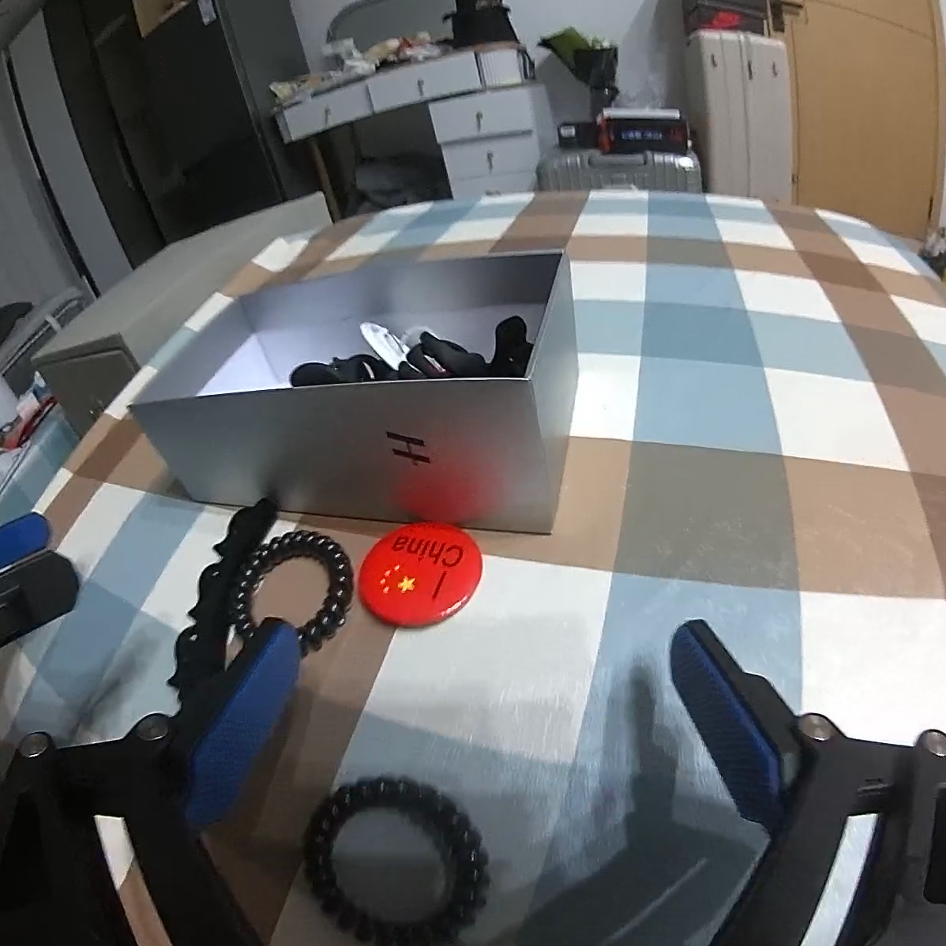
the red badge at (418,576) est. width ... 0.04 meters
estimated depth of the grey box at (463,451) ... 0.14 meters
